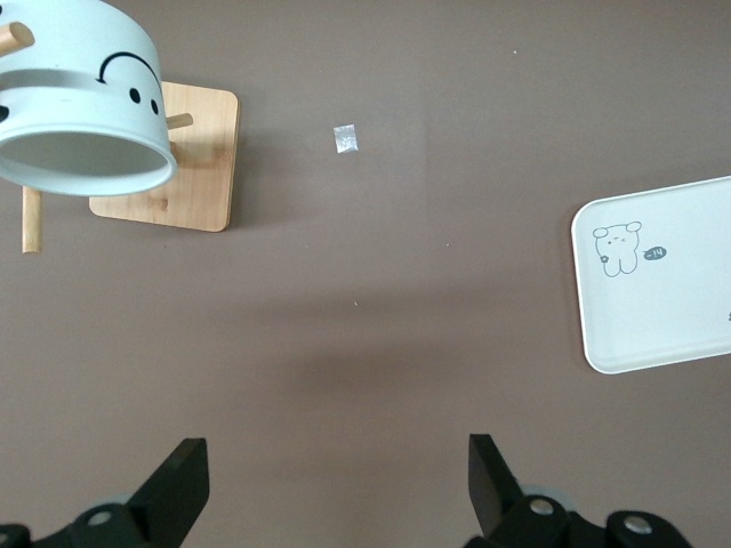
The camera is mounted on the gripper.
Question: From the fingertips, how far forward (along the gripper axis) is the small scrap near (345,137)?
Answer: About 14.5 inches

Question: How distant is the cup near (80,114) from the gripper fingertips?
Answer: About 8.3 inches

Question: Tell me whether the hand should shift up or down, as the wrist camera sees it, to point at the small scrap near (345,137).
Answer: Up

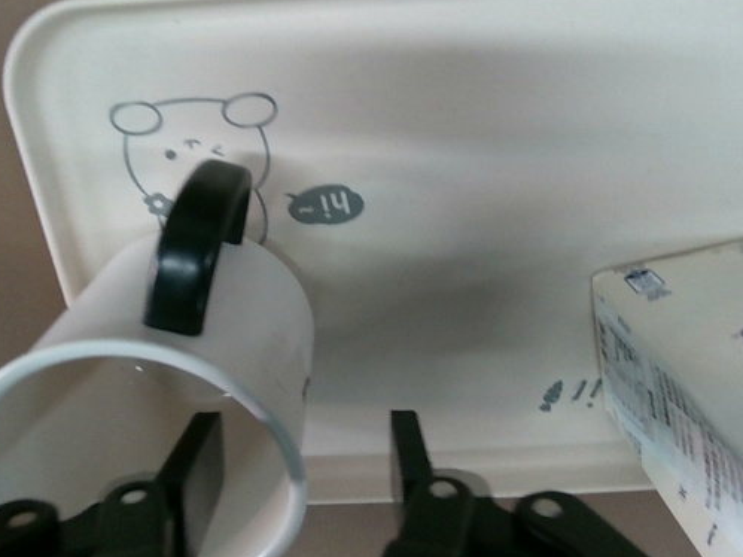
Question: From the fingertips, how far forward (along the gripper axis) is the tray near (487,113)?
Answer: About 2.0 inches

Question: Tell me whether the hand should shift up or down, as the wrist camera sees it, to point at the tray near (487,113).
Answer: Up

